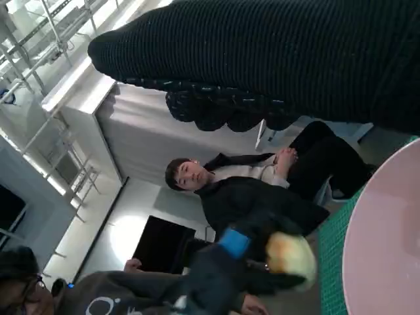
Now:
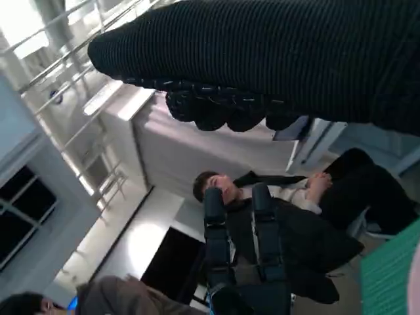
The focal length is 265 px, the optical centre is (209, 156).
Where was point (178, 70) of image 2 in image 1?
on the gripper
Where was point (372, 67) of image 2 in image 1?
on the gripper
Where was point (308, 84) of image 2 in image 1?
on the gripper
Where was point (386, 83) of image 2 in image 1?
on the gripper
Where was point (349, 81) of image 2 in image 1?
on the gripper
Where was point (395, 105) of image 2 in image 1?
on the gripper
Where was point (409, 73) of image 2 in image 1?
on the gripper
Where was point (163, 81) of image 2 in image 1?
on the gripper
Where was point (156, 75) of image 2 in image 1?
on the gripper
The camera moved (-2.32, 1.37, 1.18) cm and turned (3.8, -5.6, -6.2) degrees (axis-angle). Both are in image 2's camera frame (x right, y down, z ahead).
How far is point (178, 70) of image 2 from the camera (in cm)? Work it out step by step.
In image 1: it moves with the camera, so can't triangulate
Depth by eye ≈ 8.7 cm
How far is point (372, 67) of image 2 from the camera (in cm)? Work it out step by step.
In image 1: it moves with the camera, so can't triangulate
Depth by eye ≈ 6.5 cm
